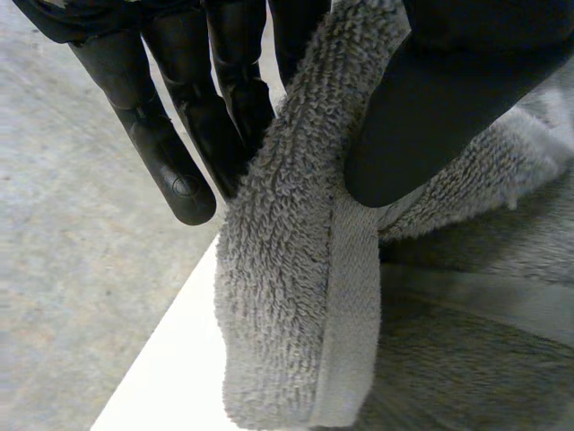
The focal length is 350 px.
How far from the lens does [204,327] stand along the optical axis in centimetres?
42.5

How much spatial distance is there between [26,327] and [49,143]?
0.934ft

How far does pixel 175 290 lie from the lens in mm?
631

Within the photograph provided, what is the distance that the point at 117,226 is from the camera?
59.2cm

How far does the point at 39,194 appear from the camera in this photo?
541mm

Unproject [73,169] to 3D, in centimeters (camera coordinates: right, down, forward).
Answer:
(-34.8, -8.0, 56.6)

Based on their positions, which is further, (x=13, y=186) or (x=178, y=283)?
(x=178, y=283)

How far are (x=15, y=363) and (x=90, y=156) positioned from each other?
1.087ft

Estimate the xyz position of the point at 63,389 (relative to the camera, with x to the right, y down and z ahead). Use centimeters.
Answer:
(-35.0, 26.6, 54.4)

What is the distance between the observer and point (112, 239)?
588 mm

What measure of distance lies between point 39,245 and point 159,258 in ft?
0.584

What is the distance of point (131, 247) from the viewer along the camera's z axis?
60.0cm

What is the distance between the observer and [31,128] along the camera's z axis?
1.777 ft

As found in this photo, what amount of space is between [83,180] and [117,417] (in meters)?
0.362

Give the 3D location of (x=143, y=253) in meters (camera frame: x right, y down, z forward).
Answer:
(-0.251, 0.061, 0.609)

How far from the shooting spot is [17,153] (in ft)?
1.744

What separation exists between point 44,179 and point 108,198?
9.5cm

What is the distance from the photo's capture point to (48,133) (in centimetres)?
55.2

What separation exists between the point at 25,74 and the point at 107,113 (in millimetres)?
122
